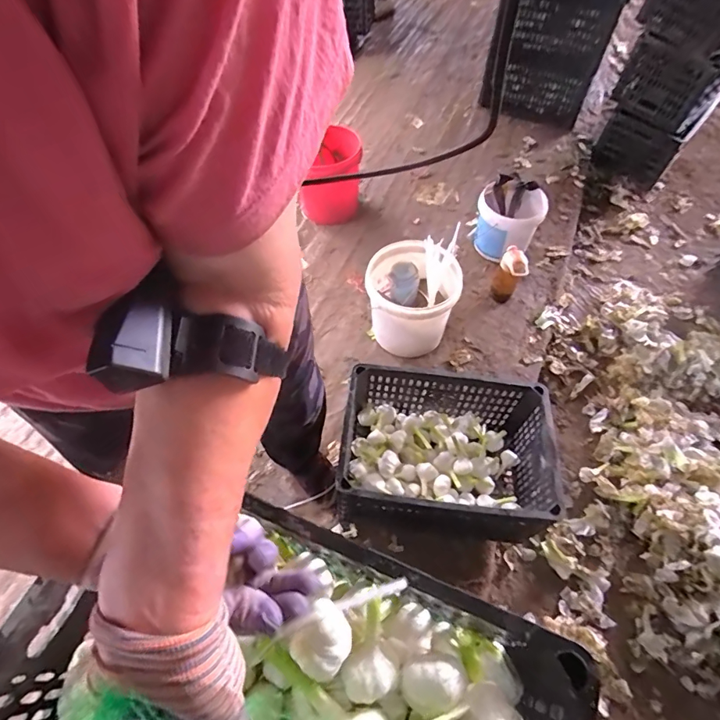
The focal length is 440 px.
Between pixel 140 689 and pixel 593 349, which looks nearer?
pixel 140 689

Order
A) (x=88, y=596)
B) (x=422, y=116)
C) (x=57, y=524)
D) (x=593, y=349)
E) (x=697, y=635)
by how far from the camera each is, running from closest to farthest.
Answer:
1. (x=57, y=524)
2. (x=88, y=596)
3. (x=697, y=635)
4. (x=593, y=349)
5. (x=422, y=116)

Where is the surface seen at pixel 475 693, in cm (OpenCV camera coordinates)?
(9.0, 25.9, 34.5)

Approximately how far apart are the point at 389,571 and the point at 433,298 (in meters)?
0.888

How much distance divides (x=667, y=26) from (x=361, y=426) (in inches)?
56.44

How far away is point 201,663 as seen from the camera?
9.78 inches

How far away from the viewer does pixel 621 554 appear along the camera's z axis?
106.9 centimetres

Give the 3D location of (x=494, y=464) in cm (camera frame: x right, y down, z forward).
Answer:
(31.6, 24.4, 103.8)

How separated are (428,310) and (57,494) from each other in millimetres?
901

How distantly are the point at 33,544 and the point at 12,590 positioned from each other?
37.16 inches

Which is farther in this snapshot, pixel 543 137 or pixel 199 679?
pixel 543 137

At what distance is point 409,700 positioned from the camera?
344 millimetres

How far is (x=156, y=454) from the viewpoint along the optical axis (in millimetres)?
255

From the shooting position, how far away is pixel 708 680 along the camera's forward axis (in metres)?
0.926

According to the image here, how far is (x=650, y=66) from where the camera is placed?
1.310m

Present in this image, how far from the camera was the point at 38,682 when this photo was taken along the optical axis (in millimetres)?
385

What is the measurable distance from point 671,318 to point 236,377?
5.085 feet

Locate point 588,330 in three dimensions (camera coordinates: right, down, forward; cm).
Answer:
(70.4, -9.1, 136.2)

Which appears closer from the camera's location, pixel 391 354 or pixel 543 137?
pixel 391 354

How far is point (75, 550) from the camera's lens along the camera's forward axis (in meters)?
0.288

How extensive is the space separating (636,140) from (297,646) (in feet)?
6.020

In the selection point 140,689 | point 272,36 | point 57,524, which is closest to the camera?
point 272,36

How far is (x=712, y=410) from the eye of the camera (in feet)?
3.958
